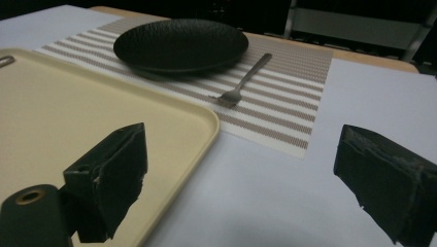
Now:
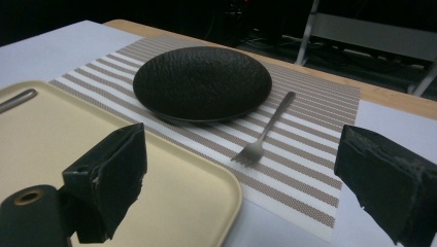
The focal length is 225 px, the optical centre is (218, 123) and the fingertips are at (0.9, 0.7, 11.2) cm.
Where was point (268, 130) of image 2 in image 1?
[245, 81]
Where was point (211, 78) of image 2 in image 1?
[191, 44]
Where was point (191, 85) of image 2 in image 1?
[170, 49]
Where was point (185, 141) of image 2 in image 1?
[165, 92]
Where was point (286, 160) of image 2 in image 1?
[263, 102]
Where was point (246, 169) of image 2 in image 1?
[225, 110]
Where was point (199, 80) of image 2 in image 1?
[179, 46]
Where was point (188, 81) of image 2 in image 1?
[168, 46]
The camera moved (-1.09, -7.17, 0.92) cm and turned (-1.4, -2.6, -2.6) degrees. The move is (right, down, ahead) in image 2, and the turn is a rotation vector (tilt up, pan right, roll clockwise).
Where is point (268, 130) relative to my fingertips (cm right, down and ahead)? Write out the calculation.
Same point in image 1: (245, 81)
Lens distortion: small
Without the rotation = (245, 81) rotated by (1.4, 2.6, 2.6) degrees = (258, 77)
Parallax in y = 77 - 130 = -53 px
Pixels from centre = 77 - 123 = -46 px
Depth = (focal length * move down - pixels from centre * move ahead) / parallax = (225 * (-7.17) - (-46) * 0.92) / (-53) = (-1613.25 - (-42.32)) / (-53) = -1570.93 / (-53) = 29.6 cm
Right of the camera = (x - centre x) * depth / focal length = (268 - 218) * 29.6 / 225 = 6.6 cm
Down from the camera = (y - centre y) * depth / focal length = (130 - 123) * 29.6 / 225 = 0.9 cm
From the fingertips = (right, down, depth) - fingertips = (6.6, 0.9, 29.6) - (0.9, 0.7, 11.2) = (5.7, 0.2, 18.4) cm
Is that point where the fingertips would close? no
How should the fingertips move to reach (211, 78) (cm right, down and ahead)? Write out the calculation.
Same point in image 1: (191, 44)
Lens distortion: small
Without the rotation = (191, 44) rotated by (1.4, 2.6, 2.6) degrees = (205, 37)
Parallax in y = 37 - 78 = -41 px
Pixels from centre = 37 - 123 = -86 px
Depth = (focal length * move down - pixels from centre * move ahead) / parallax = (225 * (-7.17) - (-86) * 0.92) / (-41) = (-1613.25 - (-79.12)) / (-41) = -1534.13 / (-41) = 37.4 cm
Right of the camera ≈ -1.0 cm
Down from the camera ≈ -7.4 cm
From the fingertips = (right, down, depth) - fingertips = (-1.0, -7.4, 37.4) - (0.9, 0.7, 11.2) = (-1.9, -8.1, 26.2) cm
Is that point where the fingertips would close? no
